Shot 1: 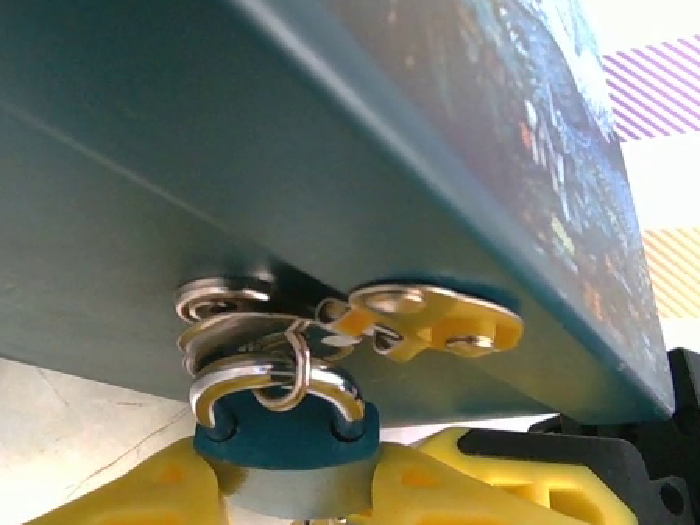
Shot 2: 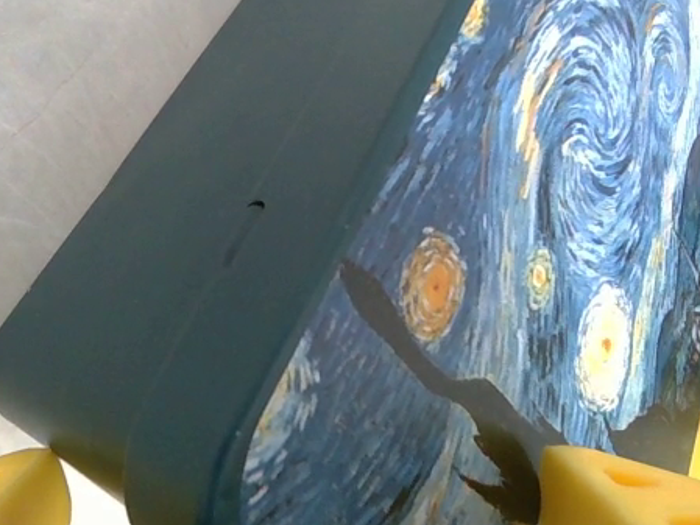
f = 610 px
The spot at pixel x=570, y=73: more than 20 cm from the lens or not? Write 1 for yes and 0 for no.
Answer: 0
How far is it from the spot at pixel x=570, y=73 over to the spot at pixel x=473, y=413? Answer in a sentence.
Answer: The distance from the spot at pixel x=570, y=73 to the spot at pixel x=473, y=413 is 5.5 cm.
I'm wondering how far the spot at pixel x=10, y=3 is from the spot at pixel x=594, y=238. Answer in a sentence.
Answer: A straight line from the spot at pixel x=594, y=238 to the spot at pixel x=10, y=3 would be 11.2 cm long.
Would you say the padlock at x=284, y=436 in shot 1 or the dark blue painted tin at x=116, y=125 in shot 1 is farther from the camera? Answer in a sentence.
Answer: Depth comparison of the padlock at x=284, y=436 in shot 1 and the dark blue painted tin at x=116, y=125 in shot 1: the farther is the padlock.
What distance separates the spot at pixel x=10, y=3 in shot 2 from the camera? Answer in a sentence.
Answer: From the lens, the spot at pixel x=10, y=3 in shot 2 is about 10.4 cm away.
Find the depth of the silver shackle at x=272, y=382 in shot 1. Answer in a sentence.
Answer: The estimated depth of the silver shackle at x=272, y=382 in shot 1 from the camera is 7.7 cm.
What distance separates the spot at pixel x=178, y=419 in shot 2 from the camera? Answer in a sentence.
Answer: The z-distance from the camera to the spot at pixel x=178, y=419 in shot 2 is 6.0 cm.
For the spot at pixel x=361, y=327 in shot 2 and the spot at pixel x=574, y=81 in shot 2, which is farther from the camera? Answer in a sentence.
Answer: Ranking the spot at pixel x=361, y=327 in shot 2 and the spot at pixel x=574, y=81 in shot 2 by depth, the farther comes out as the spot at pixel x=574, y=81 in shot 2.
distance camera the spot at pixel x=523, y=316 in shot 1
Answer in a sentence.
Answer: The distance between the lens and the spot at pixel x=523, y=316 in shot 1 is 6.9 cm.
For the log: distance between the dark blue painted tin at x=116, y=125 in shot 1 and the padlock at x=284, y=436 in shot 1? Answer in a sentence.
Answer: Between the dark blue painted tin at x=116, y=125 in shot 1 and the padlock at x=284, y=436 in shot 1, the distance is 5.5 cm.
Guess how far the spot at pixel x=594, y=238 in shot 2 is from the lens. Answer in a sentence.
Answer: From the lens, the spot at pixel x=594, y=238 in shot 2 is about 11.0 cm away.
